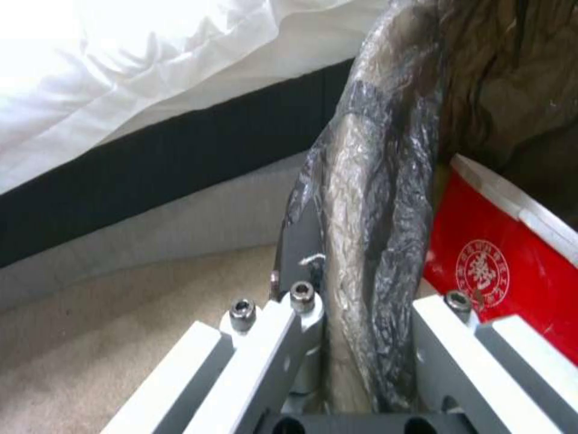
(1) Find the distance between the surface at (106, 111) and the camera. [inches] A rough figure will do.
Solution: approx. 15 inches
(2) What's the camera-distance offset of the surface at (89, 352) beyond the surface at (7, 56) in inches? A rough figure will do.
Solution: approx. 10 inches
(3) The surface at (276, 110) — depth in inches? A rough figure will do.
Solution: approx. 21 inches
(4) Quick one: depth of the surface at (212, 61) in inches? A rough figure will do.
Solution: approx. 15 inches
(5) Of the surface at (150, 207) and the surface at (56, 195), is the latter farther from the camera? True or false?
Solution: false
